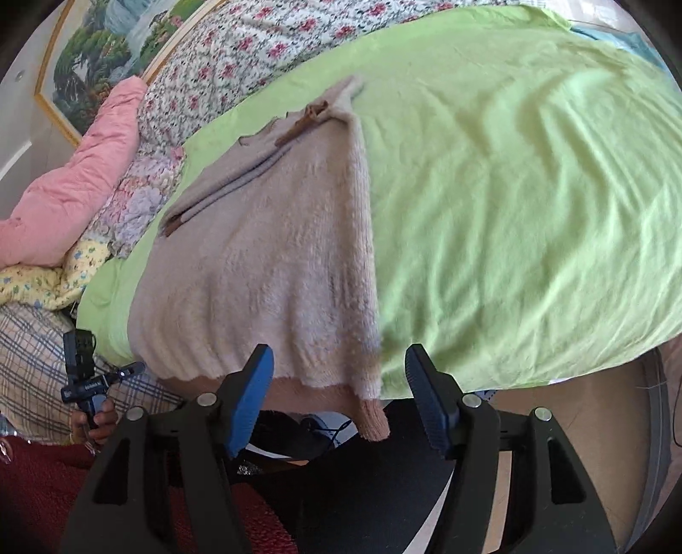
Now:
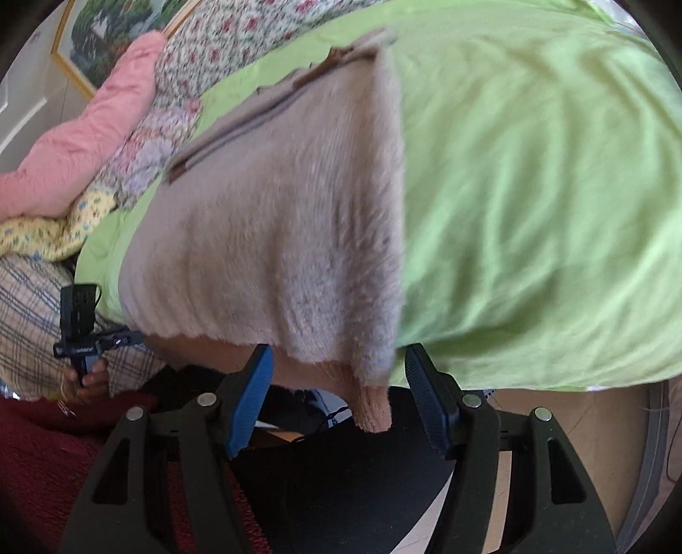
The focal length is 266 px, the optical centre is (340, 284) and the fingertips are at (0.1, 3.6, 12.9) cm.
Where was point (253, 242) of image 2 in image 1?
[272, 304]
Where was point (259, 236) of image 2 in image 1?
[277, 300]
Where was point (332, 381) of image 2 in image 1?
[336, 400]
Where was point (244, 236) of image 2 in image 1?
[264, 300]
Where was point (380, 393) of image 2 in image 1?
[377, 406]
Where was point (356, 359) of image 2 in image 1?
[354, 381]
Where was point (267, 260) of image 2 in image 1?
[284, 317]
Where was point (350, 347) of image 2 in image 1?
[349, 372]
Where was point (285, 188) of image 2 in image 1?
[292, 265]
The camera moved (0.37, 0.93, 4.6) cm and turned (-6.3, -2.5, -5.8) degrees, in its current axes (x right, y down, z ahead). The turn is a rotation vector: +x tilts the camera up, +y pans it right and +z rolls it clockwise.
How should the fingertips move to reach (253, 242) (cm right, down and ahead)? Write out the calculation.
Match in image 1: (272, 304)
Lens distortion: small
Corrected for the turn = (272, 304) rotated by (6.3, 2.5, 5.8) degrees = (284, 268)
Disparity in x = 284 − 253 = 31 px
Pixels from centre = 284 − 340 = -56 px
Depth = (focal length × move right − pixels from centre × move ahead) / disparity = (266 × 0.37 − (-56) × 4.6) / 31 = (98.42 − (-257.6)) / 31 = 356.02 / 31 = 11.5 cm
Right of the camera ≈ -3.9 cm
Down from the camera ≈ -1.9 cm
From the fingertips = (right, down, depth) − fingertips = (-3.9, -1.9, 11.5) − (0.1, 3.6, 12.9) = (-4.0, -5.5, -1.4) cm
Between the fingers? no
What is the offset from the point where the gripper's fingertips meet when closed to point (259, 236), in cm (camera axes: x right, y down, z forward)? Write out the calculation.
Match in image 1: (277, 300)
Lens distortion: small
Corrected for the turn = (277, 300) rotated by (6.3, 2.5, 5.8) degrees = (289, 265)
Disparity in x = 289 − 259 = 30 px
Pixels from centre = 289 − 340 = -51 px
Depth = (focal length × move right − pixels from centre × move ahead) / disparity = (266 × 0.37 − (-51) × 4.6) / 30 = (98.42 − (-234.6)) / 30 = 333.02 / 30 = 11.1 cm
Right of the camera ≈ -3.5 cm
Down from the camera ≈ -2.1 cm
From the fingertips = (right, down, depth) − fingertips = (-3.5, -2.1, 11.1) − (0.1, 3.6, 12.9) = (-3.6, -5.7, -1.8) cm
Between the fingers? no
